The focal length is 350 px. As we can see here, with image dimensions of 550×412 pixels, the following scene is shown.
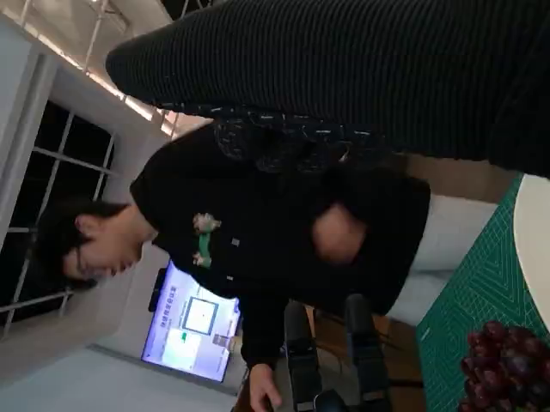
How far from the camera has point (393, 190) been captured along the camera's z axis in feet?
2.08

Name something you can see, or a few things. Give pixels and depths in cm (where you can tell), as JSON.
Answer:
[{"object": "person", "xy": [283, 232], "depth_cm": 62.7}, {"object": "grapes", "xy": [506, 368]}]

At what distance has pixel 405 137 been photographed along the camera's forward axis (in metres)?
0.07

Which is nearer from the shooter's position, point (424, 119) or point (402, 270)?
point (424, 119)

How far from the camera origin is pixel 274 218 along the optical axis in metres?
0.63

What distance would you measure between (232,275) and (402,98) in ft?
2.11

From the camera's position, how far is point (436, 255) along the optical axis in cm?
63.5

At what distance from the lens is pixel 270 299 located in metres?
0.74

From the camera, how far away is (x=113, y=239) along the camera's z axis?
710mm

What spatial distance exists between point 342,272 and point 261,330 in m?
0.25

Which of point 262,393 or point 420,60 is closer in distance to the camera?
point 420,60

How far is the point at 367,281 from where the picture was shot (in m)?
0.64

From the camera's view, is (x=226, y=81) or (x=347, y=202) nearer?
(x=226, y=81)

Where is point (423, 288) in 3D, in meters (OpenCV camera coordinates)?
(0.285, 0.161, 0.658)

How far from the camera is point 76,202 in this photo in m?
0.74

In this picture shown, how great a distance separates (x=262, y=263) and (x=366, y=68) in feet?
1.97

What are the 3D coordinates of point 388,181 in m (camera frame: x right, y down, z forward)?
(0.213, -0.043, 0.641)

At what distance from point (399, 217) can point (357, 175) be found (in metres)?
0.11
